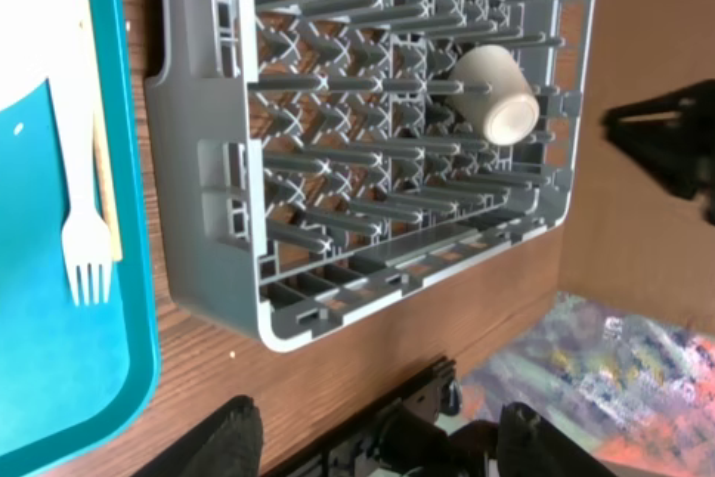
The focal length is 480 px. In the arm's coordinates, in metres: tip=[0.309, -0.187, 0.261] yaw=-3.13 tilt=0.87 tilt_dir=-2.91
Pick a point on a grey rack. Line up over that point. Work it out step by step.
Grey rack: pixel (339, 192)
Going straight down, the gripper lands at: (14, 219)
Error right in the picture ≈ 0.237 m
Error up in the picture ≈ -0.013 m (measured in the arm's xy plane; from this camera angle, the point appears above the landing spot)
Picture right, in the arm's axes = (cos(yaw), sin(yaw)) = (cos(-3.13), sin(-3.13)) = (-1.000, -0.012)
Picture up, in the arm's axes = (-sin(yaw), cos(yaw)) = (0.012, -1.000)
Move = error right × picture right + error up × picture up = 0.237 × (-1.000, -0.012) + (-0.013) × (0.012, -1.000) = (-0.237, 0.010) m
New position = tip + move = (0.309, -0.187) + (-0.237, 0.010) = (0.072, -0.177) m
Length of the move = √((-0.237)² + 0.010²) = 0.237 m
Lined up before moving (within 0.02 m)? 0.237 ≥ 0.02, so no
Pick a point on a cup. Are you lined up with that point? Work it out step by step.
Cup: pixel (503, 111)
Going straight down, the gripper lands at: (14, 219)
Error right in the picture ≈ 0.370 m
Error up in the picture ≈ 0.059 m
Picture right, in the arm's axes = (cos(yaw), sin(yaw)) = (cos(-3.13), sin(-3.13)) = (-1.000, -0.012)
Picture up, in the arm's axes = (-sin(yaw), cos(yaw)) = (0.012, -1.000)
Move = error right × picture right + error up × picture up = 0.370 × (-1.000, -0.012) + 0.059 × (0.012, -1.000) = (-0.369, -0.063) m
New position = tip + move = (0.309, -0.187) + (-0.369, -0.063) = (-0.060, -0.250) m
Length of the move = √((-0.369)² + (-0.063)²) = 0.374 m
Lined up (within 0.02 m)? 0.374 ≥ 0.02, so no
